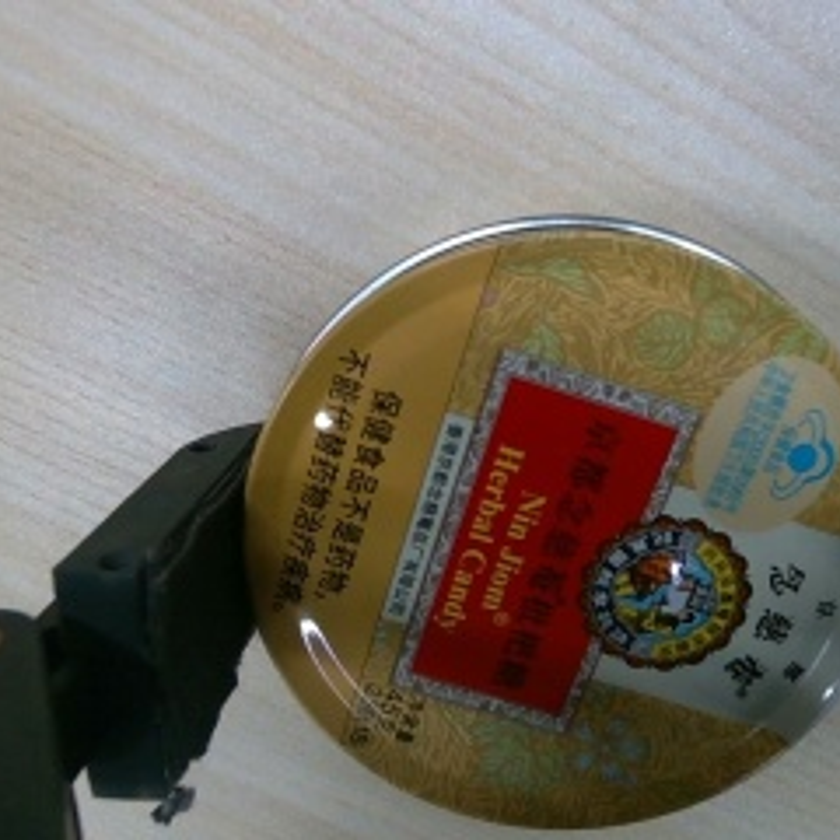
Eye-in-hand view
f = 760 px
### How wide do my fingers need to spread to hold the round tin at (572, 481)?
Approx. 6.0 cm

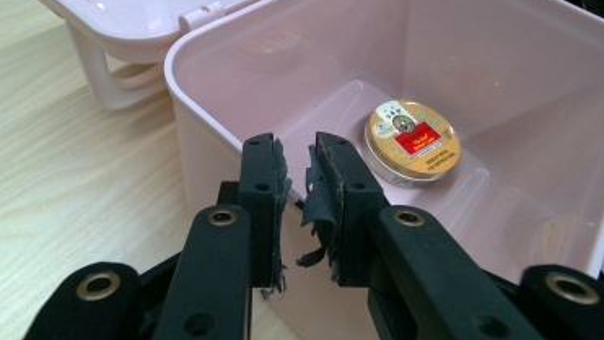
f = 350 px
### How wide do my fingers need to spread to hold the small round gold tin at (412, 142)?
Approx. 6.8 cm

